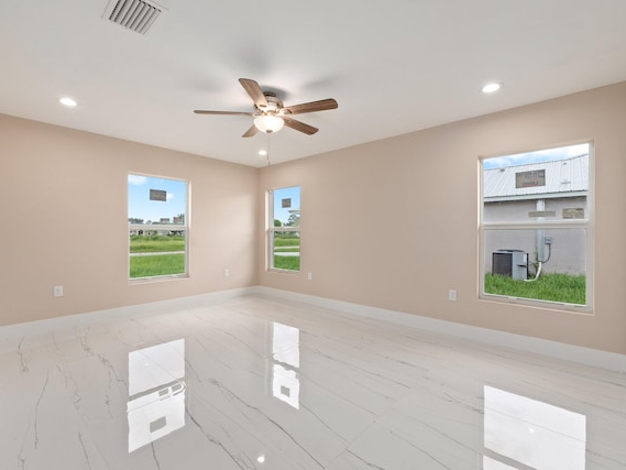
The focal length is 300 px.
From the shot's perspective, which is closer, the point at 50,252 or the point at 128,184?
the point at 50,252

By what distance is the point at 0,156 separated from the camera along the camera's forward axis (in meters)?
3.28

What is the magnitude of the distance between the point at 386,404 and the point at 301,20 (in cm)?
271

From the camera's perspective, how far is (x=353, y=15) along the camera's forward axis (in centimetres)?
190

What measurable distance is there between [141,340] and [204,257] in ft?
6.74

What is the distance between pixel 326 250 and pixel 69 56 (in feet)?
12.6

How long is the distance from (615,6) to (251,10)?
7.22ft

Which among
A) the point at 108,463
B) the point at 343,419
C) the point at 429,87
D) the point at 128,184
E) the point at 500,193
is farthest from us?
the point at 128,184

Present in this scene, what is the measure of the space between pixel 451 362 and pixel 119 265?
4401 mm

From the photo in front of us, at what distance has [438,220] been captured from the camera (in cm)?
382

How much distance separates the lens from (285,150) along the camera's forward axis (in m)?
4.86

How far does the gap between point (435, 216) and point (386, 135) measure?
1317 millimetres

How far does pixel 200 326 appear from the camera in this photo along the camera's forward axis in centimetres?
386

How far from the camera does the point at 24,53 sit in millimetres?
2180

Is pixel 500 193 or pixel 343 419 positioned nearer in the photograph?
pixel 343 419

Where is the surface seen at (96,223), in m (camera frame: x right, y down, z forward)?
(-2.99, -0.15, 3.99)

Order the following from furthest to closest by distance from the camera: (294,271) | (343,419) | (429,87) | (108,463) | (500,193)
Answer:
(294,271)
(500,193)
(429,87)
(343,419)
(108,463)

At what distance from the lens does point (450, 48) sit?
224cm

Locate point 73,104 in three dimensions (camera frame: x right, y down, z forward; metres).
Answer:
(-2.53, -1.38, 3.04)

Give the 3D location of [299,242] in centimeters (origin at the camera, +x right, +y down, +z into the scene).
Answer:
(-25, 14, 544)

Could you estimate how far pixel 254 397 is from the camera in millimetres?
2202

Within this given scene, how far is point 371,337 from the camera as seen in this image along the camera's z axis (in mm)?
3592

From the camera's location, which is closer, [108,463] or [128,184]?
[108,463]
